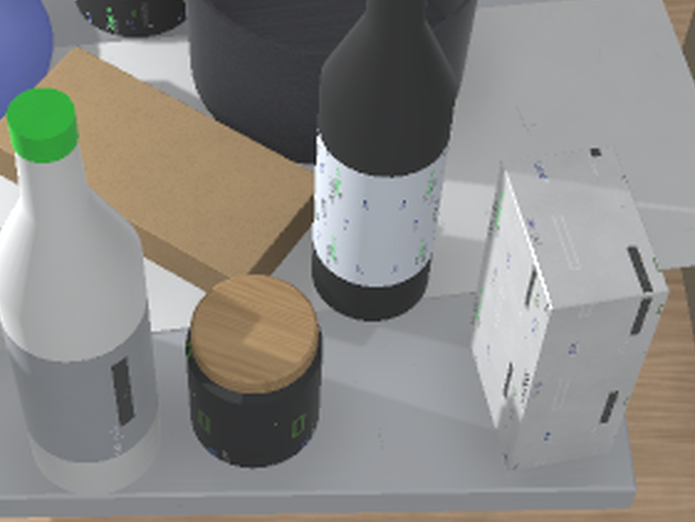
Looking through the camera, the jar at 253,369 is about 0.878 m away.
Comparing the box at 176,176 with the point at 55,377, the object at greater depth is the box at 176,176.
In this photo, of the point at 617,357 and the point at 646,411, the more distant one is the point at 646,411.
From where the picture was taken, the point at 85,372 is about 0.831 m away.
From where the picture was taken, the point at 157,221 is about 1.012 m away.
From the look of it, the point at 473,1 is 1.036 m from the camera.
From where the picture was taken, the point at 320,139 is about 0.909 m away.
